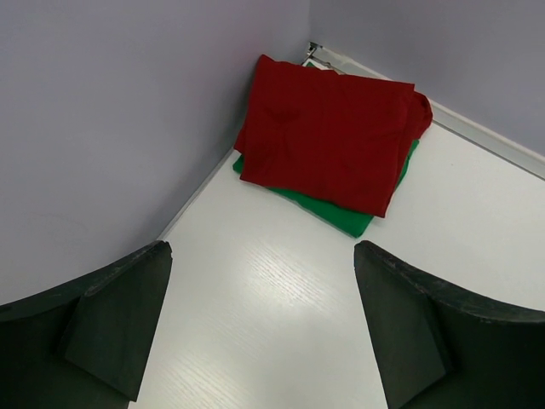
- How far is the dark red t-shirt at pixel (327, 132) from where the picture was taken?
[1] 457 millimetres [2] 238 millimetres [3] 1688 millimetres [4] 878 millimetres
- [1]
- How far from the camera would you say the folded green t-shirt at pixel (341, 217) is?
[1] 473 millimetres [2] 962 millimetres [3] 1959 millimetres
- [1]
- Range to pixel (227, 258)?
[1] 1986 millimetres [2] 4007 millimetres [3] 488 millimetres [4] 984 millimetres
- [3]
